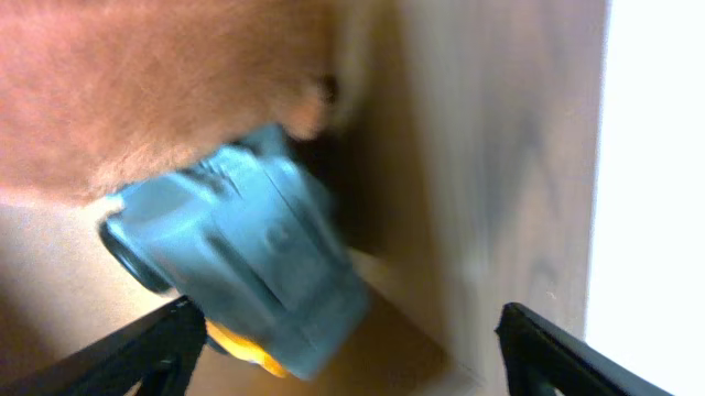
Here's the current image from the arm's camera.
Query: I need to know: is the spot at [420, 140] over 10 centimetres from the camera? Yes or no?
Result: Yes
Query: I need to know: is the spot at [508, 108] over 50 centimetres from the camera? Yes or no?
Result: No
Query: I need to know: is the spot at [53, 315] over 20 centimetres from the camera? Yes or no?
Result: No
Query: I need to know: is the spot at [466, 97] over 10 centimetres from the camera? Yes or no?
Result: Yes
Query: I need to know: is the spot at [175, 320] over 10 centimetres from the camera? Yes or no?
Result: No
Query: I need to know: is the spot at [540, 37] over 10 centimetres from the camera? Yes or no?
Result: Yes
